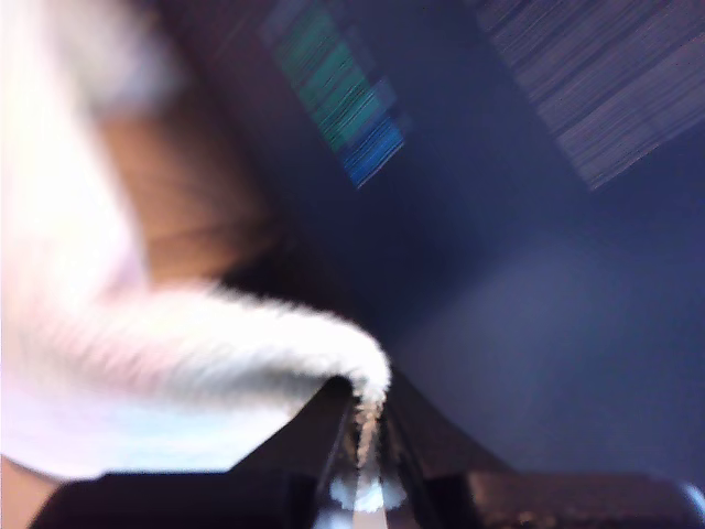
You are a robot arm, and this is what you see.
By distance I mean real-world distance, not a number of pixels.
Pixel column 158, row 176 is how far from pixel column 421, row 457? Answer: Just about 0.380 meters.
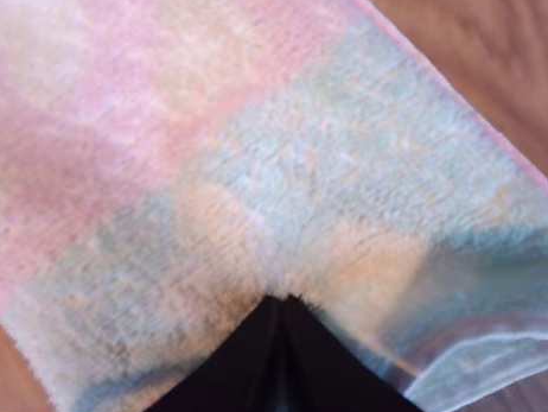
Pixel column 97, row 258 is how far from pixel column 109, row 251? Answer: Just about 0.004 meters.
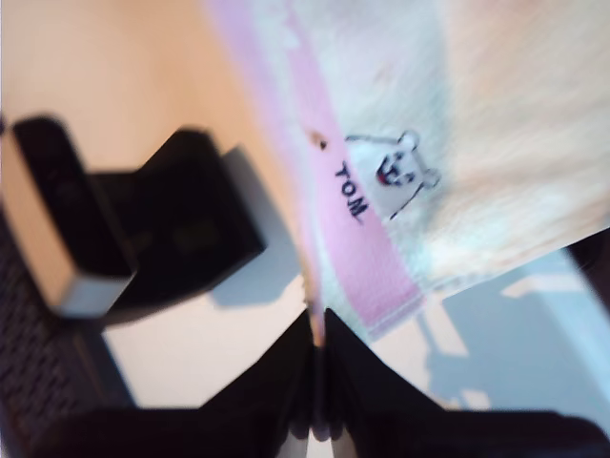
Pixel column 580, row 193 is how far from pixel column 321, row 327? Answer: Just about 0.115 meters.
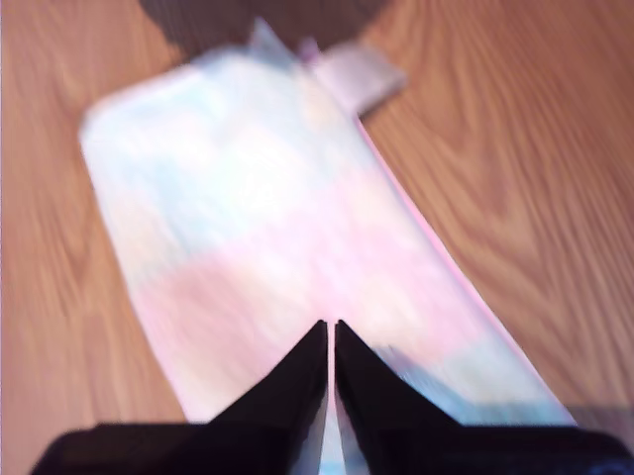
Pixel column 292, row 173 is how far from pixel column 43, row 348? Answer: Just about 0.137 meters.
